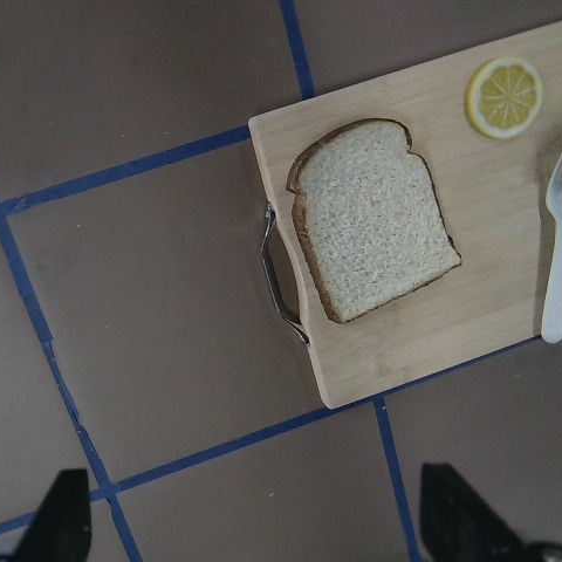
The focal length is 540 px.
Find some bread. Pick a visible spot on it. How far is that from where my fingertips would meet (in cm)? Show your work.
Where the fingertips would meet: pixel (250, 477), depth ≈ 16.0 cm
Bread: pixel (376, 242), depth ≈ 40.8 cm
Forward = object depth − fingertip depth = 40.8 − 16.0 = 24.8 cm
Right of the fingertips ≈ 11.2 cm
Down from the fingertips ≈ -8.6 cm
Distance = √(forward² + right² + down²) = √(24.8² + 11.2² + (-8.6)²) = 28.5 cm
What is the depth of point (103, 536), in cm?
45.4
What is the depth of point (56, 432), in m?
0.425
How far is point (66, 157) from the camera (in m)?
0.377
